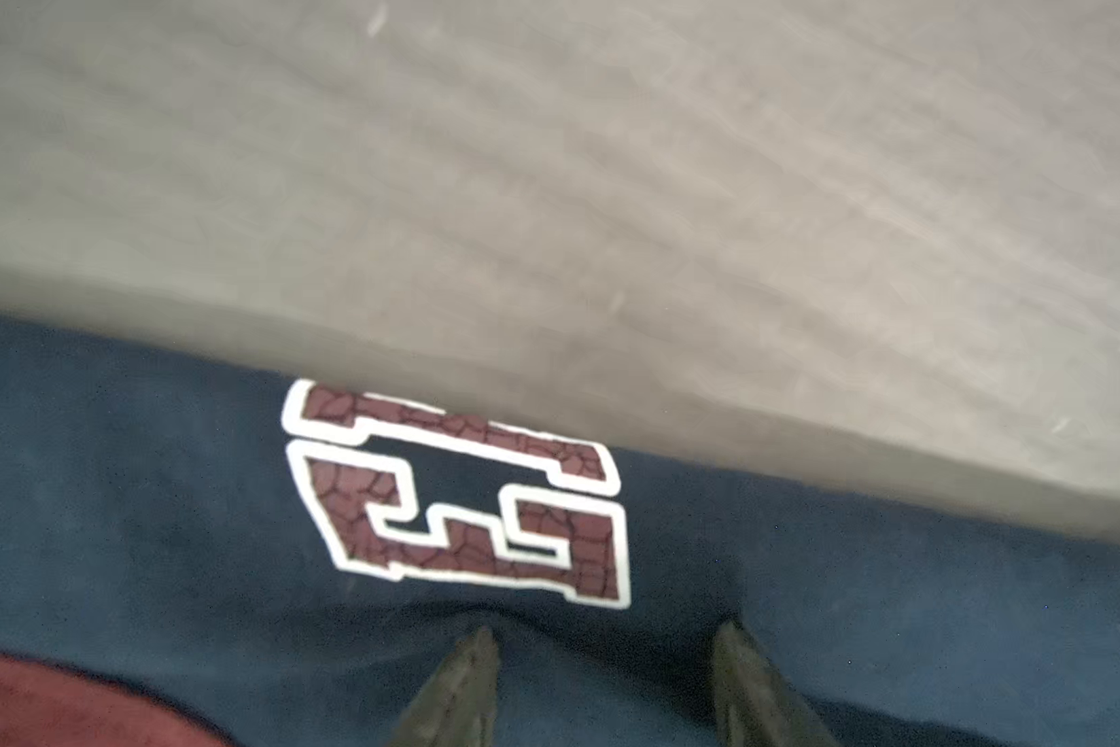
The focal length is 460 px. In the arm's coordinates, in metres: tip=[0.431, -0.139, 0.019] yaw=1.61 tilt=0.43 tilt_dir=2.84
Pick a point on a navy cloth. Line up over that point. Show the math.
Navy cloth: at (161, 485)
Going straight down, the gripper lands at: (591, 649)
Offset right in the picture ≈ -0.082 m
Offset up in the picture ≈ 0.035 m
Picture right, in the arm's axes = (cos(yaw), sin(yaw)) = (cos(1.61), sin(1.61)) = (-0.039, 0.999)
Picture up, in the arm's axes = (-sin(yaw), cos(yaw)) = (-0.999, -0.039)
Move = offset right × picture right + offset up × picture up = -0.082 × (-0.039, 0.999) + 0.035 × (-0.999, -0.039) = (-0.032, -0.083) m
Target = tip + move = (0.431, -0.139) + (-0.032, -0.083) = (0.399, -0.222) m
Distance to move = √((-0.032)² + (-0.083)²) = 0.089 m
Lined up before the move (within 0.02 m)? 0.089 ≥ 0.02, so no
